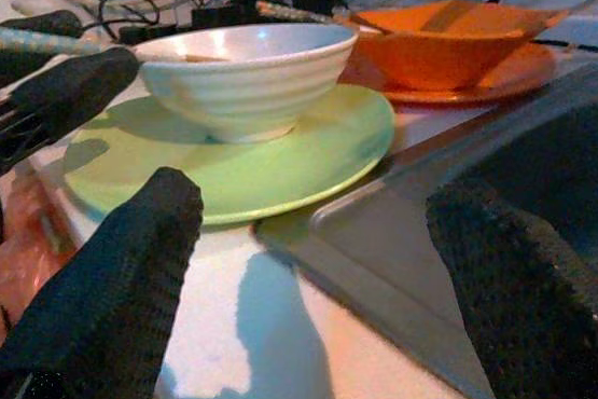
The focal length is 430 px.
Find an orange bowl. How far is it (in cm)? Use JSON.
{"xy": [426, 54], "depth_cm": 32.2}
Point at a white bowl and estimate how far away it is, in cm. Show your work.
Location: (249, 97)
Opposite edges: (152, 93), (340, 73)
Span in pixels = sqrt((340 - 152)**2 + (93 - 73)**2) = 189 px
Real span ~ 11.4 cm
Distance = focal length * real span / span in pixels = 430 * 11.4 / 189 = 25.9 cm
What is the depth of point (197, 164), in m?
0.265
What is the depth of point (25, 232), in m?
0.408
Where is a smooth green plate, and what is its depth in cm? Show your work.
Location: (249, 181)
Opposite edges: (65, 167), (388, 148)
Span in pixels = sqrt((388 - 65)**2 + (167 - 148)**2) = 324 px
Real span ~ 19.4 cm
Distance = focal length * real span / span in pixels = 430 * 19.4 / 324 = 25.7 cm
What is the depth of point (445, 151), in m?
0.271
